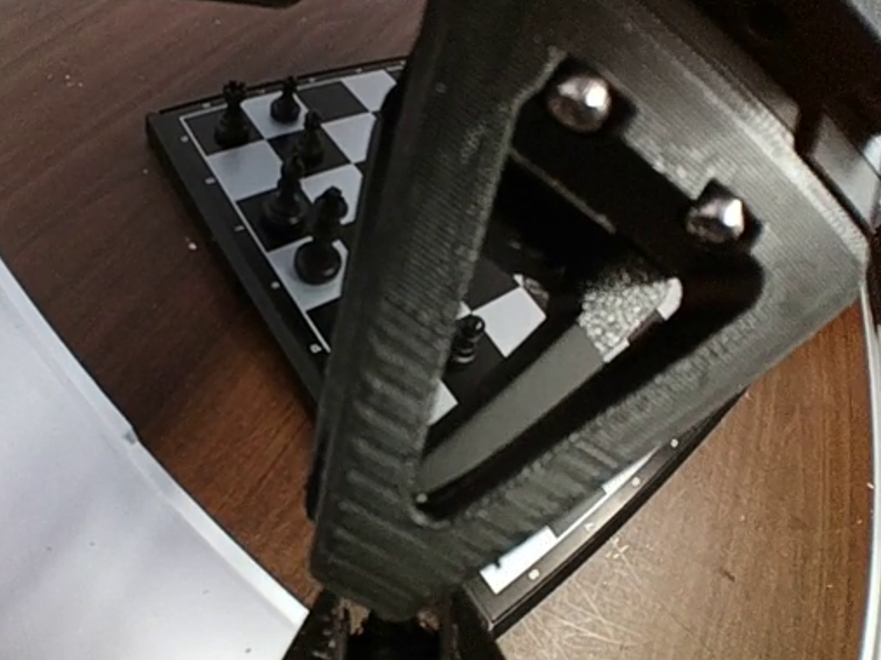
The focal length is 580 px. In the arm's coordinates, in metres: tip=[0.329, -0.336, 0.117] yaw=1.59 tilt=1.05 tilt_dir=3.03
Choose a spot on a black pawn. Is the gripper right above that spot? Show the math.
Black pawn: pixel (317, 263)
Spot straight below the gripper: (395, 612)
Error right in the picture ≈ -0.015 m
Error up in the picture ≈ 0.137 m
Picture right, in the arm's axes = (cos(yaw), sin(yaw)) = (cos(1.59), sin(1.59)) = (-0.019, 1.000)
Picture up, in the arm's axes = (-sin(yaw), cos(yaw)) = (-1.000, -0.019)
Move = error right * picture right + error up * picture up = -0.015 * (-0.019, 1.000) + 0.137 * (-1.000, -0.019) = (-0.137, -0.018) m
Goal = tip + move = (0.329, -0.336) + (-0.137, -0.018) = (0.192, -0.354) m
Length of the move = sqrt((-0.137)^2 + (-0.018)^2) = 0.138 m
Lined up (within 0.02 m)? 0.138 >= 0.02, so no
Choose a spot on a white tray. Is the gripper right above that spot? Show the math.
White tray: pixel (39, 570)
Spot straight below the gripper: (395, 612)
Error right in the picture ≈ -0.102 m
Error up in the picture ≈ 0.009 m
Picture right, in the arm's axes = (cos(yaw), sin(yaw)) = (cos(1.59), sin(1.59)) = (-0.019, 1.000)
Picture up, in the arm's axes = (-sin(yaw), cos(yaw)) = (-1.000, -0.019)
Move = error right * picture right + error up * picture up = -0.102 * (-0.019, 1.000) + 0.009 * (-1.000, -0.019) = (-0.007, -0.102) m
Goal = tip + move = (0.329, -0.336) + (-0.007, -0.102) = (0.322, -0.438) m
Length of the move = sqrt((-0.007)^2 + (-0.102)^2) = 0.102 m
Lined up (within 0.02 m)? 0.102 >= 0.02, so no
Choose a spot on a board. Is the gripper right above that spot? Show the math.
Board: pixel (225, 184)
Spot straight below the gripper: (395, 612)
Error right in the picture ≈ -0.061 m
Error up in the picture ≈ 0.180 m
Picture right, in the arm's axes = (cos(yaw), sin(yaw)) = (cos(1.59), sin(1.59)) = (-0.019, 1.000)
Picture up, in the arm's axes = (-sin(yaw), cos(yaw)) = (-1.000, -0.019)
Move = error right * picture right + error up * picture up = -0.061 * (-0.019, 1.000) + 0.180 * (-1.000, -0.019) = (-0.179, -0.064) m
Goal = tip + move = (0.329, -0.336) + (-0.179, -0.064) = (0.150, -0.400) m
Length of the move = sqrt((-0.179)^2 + (-0.064)^2) = 0.190 m
Lined up (within 0.02 m)? 0.190 >= 0.02, so no
